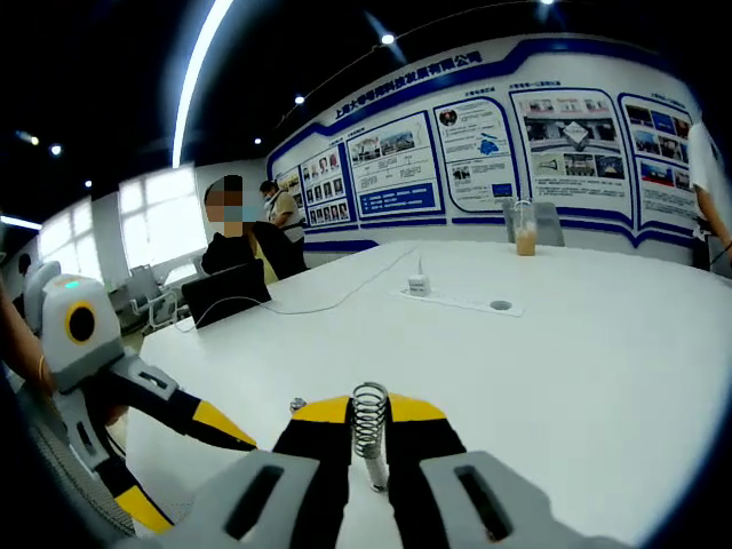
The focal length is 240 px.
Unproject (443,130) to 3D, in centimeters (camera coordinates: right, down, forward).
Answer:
(67.9, -141.4, 184.3)

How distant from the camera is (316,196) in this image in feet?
11.362

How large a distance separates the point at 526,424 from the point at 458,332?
0.188m

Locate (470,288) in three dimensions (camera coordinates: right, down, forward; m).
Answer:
(0.213, 0.013, 0.480)

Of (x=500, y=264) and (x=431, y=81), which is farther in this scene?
(x=431, y=81)

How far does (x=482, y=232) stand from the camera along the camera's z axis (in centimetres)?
200.8

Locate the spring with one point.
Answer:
[368,418]

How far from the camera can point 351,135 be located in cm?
257.5

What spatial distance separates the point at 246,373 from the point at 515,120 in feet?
7.430

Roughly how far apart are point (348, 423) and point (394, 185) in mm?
2658

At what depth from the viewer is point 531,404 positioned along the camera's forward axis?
175mm

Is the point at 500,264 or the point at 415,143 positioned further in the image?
the point at 415,143

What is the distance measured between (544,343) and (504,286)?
22.3cm

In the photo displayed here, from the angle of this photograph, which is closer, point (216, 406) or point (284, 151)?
point (216, 406)

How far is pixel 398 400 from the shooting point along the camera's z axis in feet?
0.310

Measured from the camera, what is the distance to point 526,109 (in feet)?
4.077

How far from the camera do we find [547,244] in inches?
49.49

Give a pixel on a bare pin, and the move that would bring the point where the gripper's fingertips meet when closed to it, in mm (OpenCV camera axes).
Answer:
(374, 471), offset (-1, 63, -3)

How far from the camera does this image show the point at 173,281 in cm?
156.0
